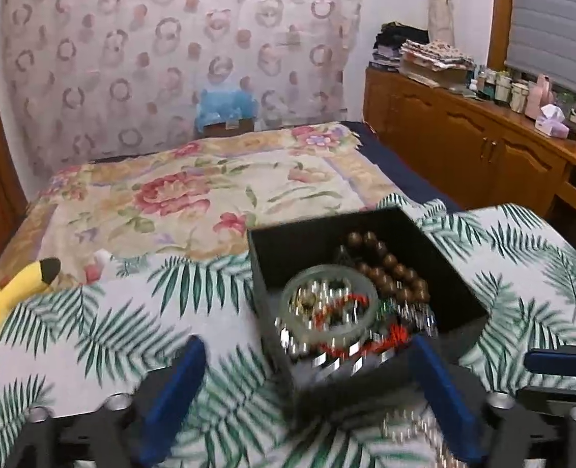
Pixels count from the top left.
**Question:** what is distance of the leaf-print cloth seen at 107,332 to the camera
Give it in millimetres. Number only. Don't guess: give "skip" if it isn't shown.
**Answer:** 219

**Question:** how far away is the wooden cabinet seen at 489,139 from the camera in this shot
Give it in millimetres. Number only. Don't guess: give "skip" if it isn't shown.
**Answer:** 1162

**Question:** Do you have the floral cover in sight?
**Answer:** Yes

